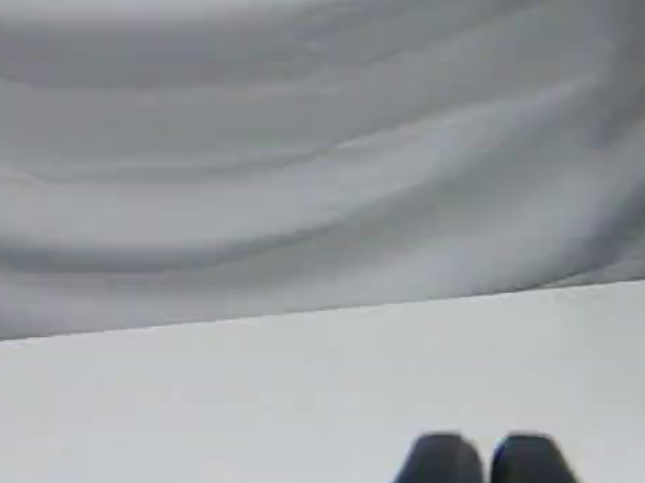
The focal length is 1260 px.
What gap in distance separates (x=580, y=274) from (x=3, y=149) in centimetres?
58.6

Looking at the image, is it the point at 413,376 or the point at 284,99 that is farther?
the point at 284,99

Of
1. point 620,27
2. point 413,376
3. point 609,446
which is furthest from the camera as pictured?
point 620,27

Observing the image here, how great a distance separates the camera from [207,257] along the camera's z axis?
1317 millimetres

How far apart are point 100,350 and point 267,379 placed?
0.345 ft

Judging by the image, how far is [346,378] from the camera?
2.064ft

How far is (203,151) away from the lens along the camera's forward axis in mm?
1260

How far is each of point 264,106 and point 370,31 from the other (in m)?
0.128

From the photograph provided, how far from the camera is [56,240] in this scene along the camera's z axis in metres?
1.308

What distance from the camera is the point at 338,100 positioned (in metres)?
1.228

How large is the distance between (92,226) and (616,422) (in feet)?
2.712

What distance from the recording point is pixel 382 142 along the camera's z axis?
1252 mm

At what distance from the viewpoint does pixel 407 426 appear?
579 millimetres

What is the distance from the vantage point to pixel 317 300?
134.2cm

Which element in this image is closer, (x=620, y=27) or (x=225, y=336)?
(x=225, y=336)

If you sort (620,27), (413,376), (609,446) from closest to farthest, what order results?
(609,446) < (413,376) < (620,27)

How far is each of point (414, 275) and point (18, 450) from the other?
0.761 m

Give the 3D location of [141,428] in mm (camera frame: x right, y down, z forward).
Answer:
(-83, 87, 610)

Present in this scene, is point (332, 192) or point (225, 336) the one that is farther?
point (332, 192)

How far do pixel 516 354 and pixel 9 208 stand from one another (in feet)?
2.550

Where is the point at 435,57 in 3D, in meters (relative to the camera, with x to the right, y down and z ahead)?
(0.107, -0.175, 1.200)

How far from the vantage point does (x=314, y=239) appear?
130.8 centimetres

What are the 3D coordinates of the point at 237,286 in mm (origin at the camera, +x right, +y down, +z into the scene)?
(-87, 46, 1333)
